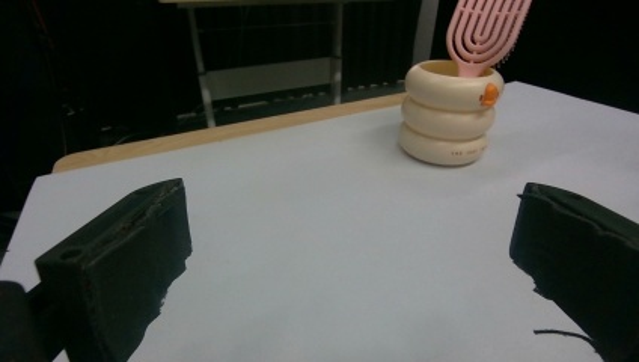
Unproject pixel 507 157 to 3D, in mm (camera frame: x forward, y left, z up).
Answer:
(391, -225, 29)

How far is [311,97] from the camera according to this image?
217.5 centimetres

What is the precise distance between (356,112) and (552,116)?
30.3cm

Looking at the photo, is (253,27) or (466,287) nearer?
(466,287)

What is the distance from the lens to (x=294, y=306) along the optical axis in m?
0.217

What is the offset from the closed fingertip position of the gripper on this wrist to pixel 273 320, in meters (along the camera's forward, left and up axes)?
(0.095, 0.039, -0.081)

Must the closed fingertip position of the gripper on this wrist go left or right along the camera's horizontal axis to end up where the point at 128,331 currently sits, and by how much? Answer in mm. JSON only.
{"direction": "left", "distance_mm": 47}

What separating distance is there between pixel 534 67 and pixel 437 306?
1068mm

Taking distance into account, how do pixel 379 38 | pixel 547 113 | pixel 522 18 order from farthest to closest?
pixel 379 38 → pixel 547 113 → pixel 522 18

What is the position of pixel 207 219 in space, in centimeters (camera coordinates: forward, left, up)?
(29.4, 10.1, -3.4)

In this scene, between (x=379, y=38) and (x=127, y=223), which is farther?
(x=379, y=38)

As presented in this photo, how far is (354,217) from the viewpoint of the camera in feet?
0.972

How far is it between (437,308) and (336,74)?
72.01 inches

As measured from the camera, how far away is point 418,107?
0.356 m

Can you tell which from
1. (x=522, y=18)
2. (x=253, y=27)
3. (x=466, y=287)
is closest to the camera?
(x=466, y=287)

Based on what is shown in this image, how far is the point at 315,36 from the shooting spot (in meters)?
1.912

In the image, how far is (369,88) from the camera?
2.483 m

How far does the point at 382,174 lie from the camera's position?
360 millimetres

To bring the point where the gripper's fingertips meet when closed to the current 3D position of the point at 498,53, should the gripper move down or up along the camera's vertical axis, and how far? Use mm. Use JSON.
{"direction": "up", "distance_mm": 144}

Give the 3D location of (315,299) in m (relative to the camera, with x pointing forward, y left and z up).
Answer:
(0.223, 0.003, -0.080)

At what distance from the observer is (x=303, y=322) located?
0.208 metres

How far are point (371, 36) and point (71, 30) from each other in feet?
5.696

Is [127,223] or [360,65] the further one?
[360,65]

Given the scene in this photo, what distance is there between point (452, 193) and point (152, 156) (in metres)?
0.347

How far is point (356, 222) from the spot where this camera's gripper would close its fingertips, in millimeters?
181

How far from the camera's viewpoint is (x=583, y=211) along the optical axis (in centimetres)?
6.9

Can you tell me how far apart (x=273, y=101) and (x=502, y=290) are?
2.011 meters
